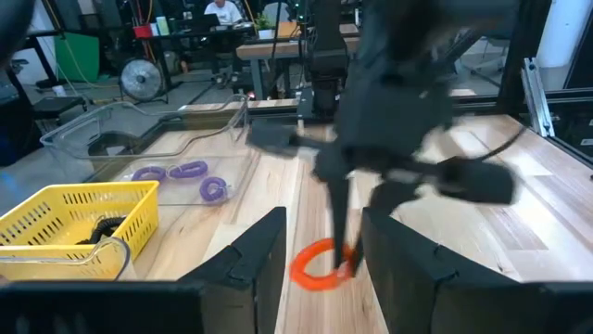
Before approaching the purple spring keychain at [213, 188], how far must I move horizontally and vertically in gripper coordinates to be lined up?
133 millimeters left, 117 millimeters down.

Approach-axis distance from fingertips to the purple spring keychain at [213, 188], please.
About 299 millimeters.

